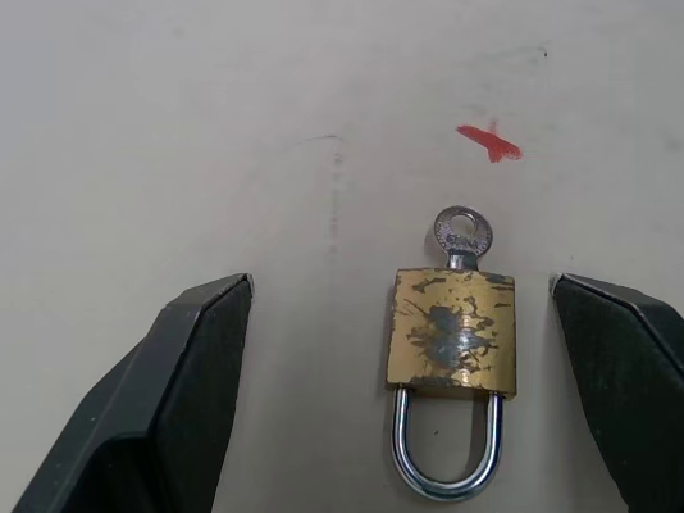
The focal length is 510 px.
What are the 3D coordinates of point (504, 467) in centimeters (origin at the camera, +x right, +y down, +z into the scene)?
(2.8, 3.6, 8.5)

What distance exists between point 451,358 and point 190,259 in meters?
0.059

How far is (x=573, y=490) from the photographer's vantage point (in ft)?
0.269

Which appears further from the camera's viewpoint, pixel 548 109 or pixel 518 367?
pixel 548 109

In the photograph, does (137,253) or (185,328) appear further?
(137,253)

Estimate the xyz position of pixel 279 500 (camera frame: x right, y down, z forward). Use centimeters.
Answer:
(-1.1, 4.2, 8.6)

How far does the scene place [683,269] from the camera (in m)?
0.097

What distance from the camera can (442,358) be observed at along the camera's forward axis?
8.8cm

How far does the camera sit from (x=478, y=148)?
0.382 feet

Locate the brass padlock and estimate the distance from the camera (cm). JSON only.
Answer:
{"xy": [454, 330], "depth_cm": 9.0}

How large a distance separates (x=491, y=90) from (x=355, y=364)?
2.99 inches

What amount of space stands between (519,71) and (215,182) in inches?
3.14

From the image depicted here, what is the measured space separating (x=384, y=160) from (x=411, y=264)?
0.090 feet

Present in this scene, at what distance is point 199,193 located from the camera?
4.62 inches

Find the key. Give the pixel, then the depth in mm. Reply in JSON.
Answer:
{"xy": [464, 232], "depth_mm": 106}

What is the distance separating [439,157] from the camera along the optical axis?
4.57 inches

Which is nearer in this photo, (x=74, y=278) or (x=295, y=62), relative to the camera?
(x=74, y=278)

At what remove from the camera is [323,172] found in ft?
0.384

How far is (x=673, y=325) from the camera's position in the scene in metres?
0.071
